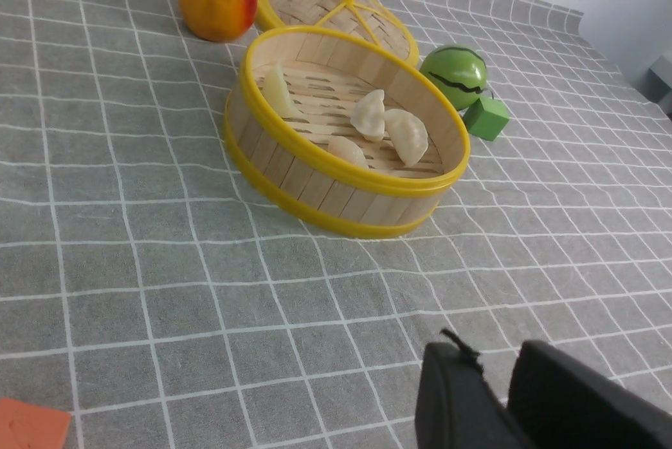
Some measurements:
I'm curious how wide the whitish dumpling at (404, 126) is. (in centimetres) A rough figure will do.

3 centimetres.

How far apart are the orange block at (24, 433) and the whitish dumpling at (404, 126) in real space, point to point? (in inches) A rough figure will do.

16 inches.

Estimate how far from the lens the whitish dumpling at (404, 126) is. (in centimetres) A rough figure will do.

53 centimetres.

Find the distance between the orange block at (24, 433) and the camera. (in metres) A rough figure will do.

0.27 metres.

